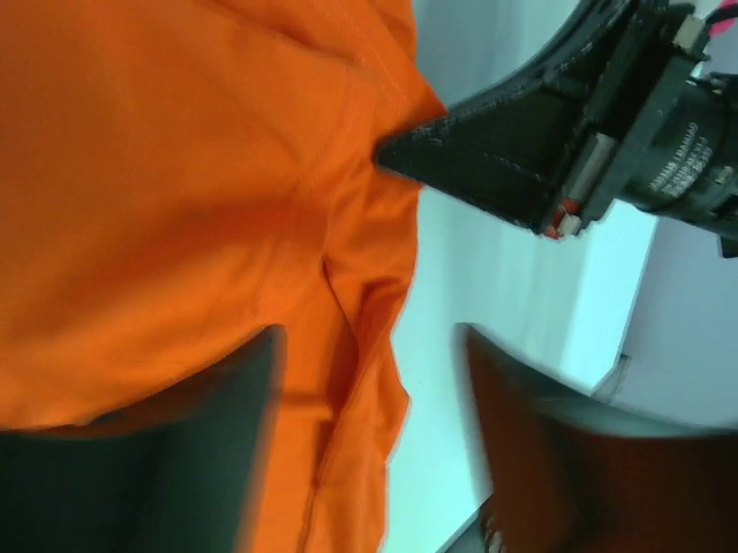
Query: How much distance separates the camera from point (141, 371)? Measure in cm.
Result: Around 17.5 cm.
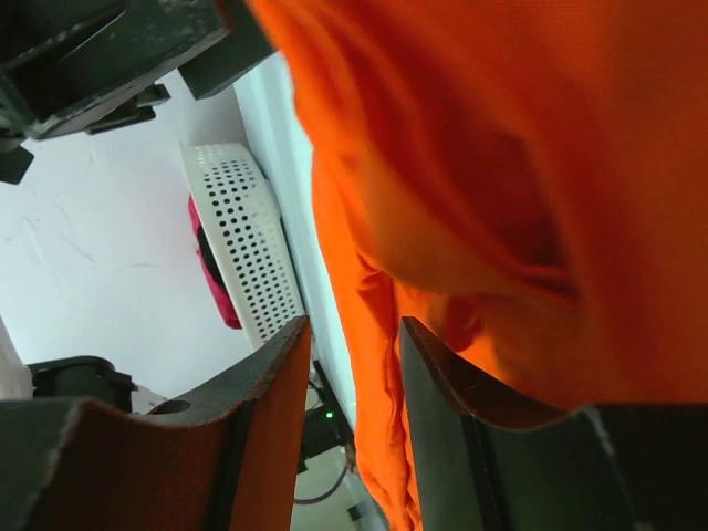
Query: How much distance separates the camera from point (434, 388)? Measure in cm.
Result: Around 8.3 cm.
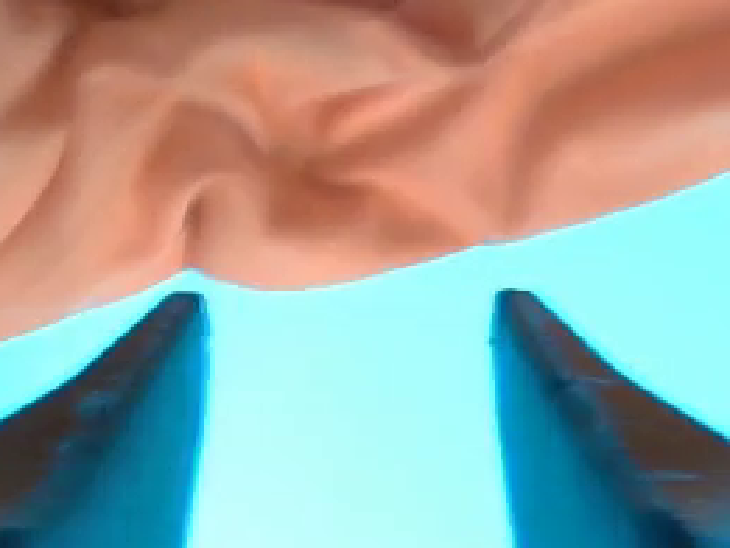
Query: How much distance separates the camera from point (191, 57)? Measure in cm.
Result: Around 18.1 cm.
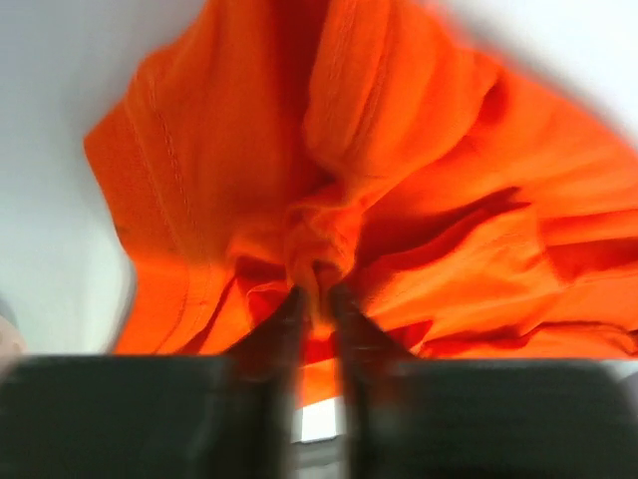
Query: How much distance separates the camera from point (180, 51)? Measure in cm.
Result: Around 8.5 cm.
